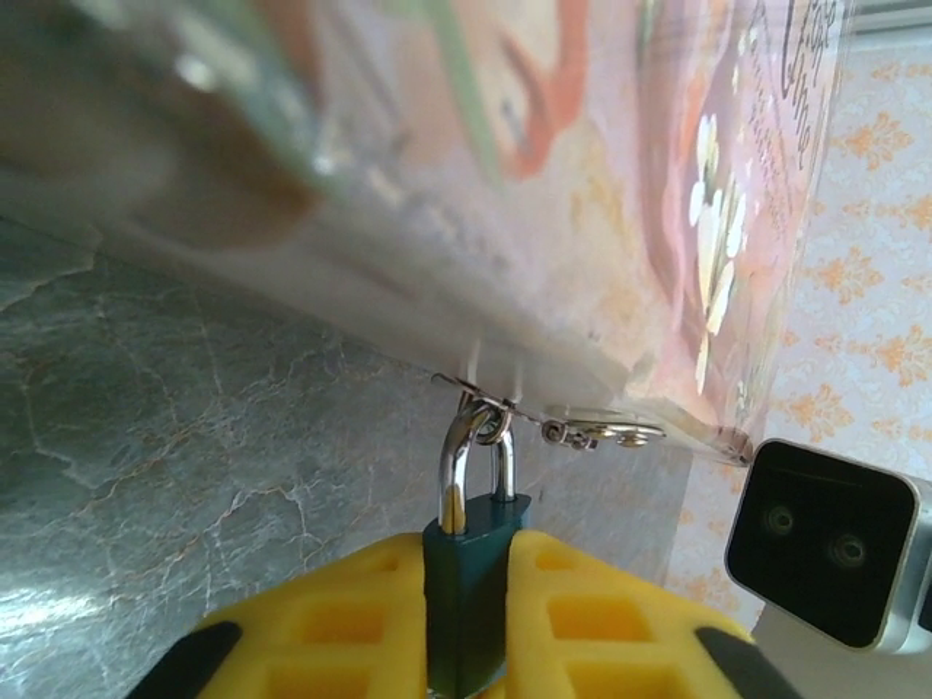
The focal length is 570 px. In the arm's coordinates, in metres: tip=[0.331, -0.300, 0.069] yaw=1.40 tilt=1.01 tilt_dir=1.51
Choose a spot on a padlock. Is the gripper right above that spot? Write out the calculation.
Padlock: pixel (468, 539)
Spot straight below the gripper: (246, 467)
Gap right in the image ≈ -0.007 m, ignoring height (the point only appears right of the landing spot because of the viewpoint)
Gap up in the image ≈ 0.011 m, ignoring height (the point only appears below the landing spot because of the viewpoint)
Image right, in the arm's axes = (cos(yaw), sin(yaw)) = (cos(1.40), sin(1.40)) = (0.170, 0.985)
Image up, in the arm's axes = (-sin(yaw), cos(yaw)) = (-0.985, 0.170)
Move = gap right × image right + gap up × image up = -0.007 × (0.170, 0.985) + 0.011 × (-0.985, 0.170) = (-0.012, -0.005) m
Target = tip + move = (0.331, -0.300) + (-0.012, -0.005) = (0.319, -0.305) m
Distance to move = √((-0.012)² + (-0.005)²) = 0.013 m
Lined up (within 0.02 m)? 0.013 < 0.02, so yes
